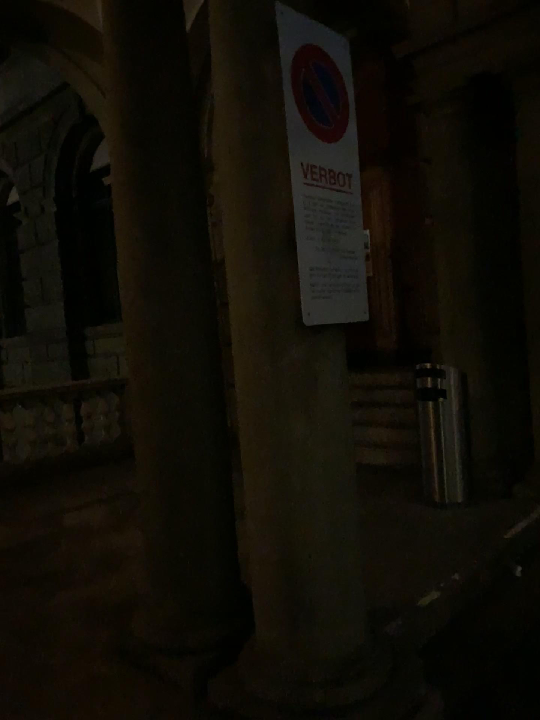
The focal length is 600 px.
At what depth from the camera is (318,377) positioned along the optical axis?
2023 mm

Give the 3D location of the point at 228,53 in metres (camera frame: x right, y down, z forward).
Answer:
(-0.14, -1.01, 2.01)

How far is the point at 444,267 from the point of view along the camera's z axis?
15.5 ft

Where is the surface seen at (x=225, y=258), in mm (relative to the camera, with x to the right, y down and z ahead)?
(-155, -331, 2113)

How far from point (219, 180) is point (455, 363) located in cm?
322

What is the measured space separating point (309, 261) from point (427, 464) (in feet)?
9.32

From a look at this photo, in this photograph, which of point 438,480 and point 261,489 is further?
point 438,480

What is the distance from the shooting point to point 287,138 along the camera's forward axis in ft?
6.51

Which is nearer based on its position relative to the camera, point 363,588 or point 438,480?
point 363,588

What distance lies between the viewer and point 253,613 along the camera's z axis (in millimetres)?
2158

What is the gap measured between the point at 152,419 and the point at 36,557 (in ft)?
6.57

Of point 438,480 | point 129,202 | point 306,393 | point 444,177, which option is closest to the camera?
point 306,393

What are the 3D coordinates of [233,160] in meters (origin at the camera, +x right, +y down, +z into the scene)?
(-0.12, -0.65, 2.04)

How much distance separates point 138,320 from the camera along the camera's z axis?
249cm

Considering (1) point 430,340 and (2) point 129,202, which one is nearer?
(2) point 129,202

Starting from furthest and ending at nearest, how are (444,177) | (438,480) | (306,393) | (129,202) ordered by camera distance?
(444,177)
(438,480)
(129,202)
(306,393)

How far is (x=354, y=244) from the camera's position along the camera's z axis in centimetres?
212

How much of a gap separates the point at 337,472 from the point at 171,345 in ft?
2.91

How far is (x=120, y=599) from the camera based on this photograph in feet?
10.4

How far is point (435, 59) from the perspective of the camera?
4.59 metres

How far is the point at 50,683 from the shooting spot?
2.41 m

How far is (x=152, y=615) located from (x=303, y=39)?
233 centimetres

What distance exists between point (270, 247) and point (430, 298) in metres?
3.05
